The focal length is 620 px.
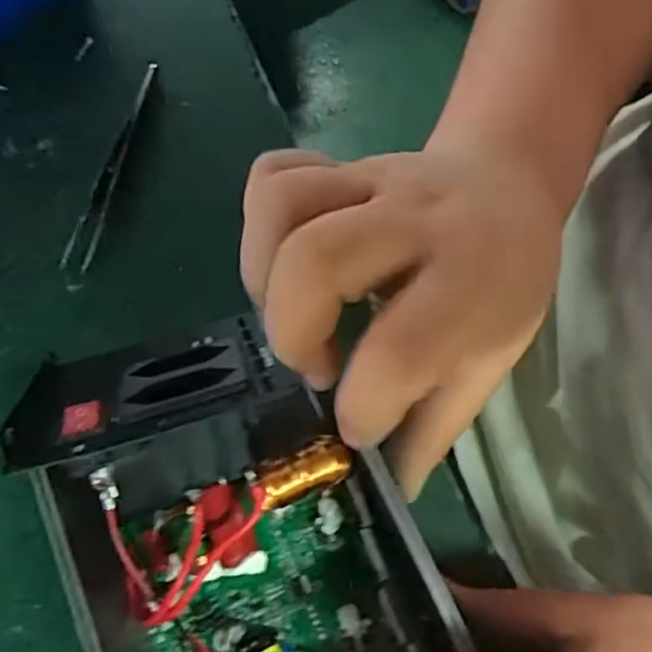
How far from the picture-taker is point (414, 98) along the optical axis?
1.265 meters

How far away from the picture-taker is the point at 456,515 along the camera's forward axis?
24.8cm

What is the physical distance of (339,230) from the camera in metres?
0.163

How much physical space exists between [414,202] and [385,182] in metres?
0.012

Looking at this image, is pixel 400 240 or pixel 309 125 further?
pixel 309 125

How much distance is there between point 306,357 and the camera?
167 mm

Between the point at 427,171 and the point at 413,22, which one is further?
the point at 413,22

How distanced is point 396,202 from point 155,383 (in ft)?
0.326

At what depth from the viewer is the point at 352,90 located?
129.0 centimetres

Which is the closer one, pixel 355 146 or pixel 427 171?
pixel 427 171

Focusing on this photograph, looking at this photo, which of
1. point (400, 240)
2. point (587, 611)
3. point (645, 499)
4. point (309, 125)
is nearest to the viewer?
point (400, 240)

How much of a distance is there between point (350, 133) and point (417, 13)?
297 mm

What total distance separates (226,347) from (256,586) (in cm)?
8.9

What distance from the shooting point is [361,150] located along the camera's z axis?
1286 mm

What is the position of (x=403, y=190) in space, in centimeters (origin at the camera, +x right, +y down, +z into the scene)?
(2.4, -4.2, 19.0)

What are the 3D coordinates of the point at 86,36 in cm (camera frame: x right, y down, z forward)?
(-12.6, -15.2, 32.4)

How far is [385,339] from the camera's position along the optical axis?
15.9cm

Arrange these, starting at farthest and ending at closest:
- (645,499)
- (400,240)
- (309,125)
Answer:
(309,125) > (645,499) > (400,240)

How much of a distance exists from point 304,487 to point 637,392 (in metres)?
0.178

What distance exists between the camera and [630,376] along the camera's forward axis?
29.5 cm

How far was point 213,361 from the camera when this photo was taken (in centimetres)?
21.5

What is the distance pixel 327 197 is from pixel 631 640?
0.489 feet

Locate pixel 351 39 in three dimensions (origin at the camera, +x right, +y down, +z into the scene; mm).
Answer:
(53, -604, 1299)
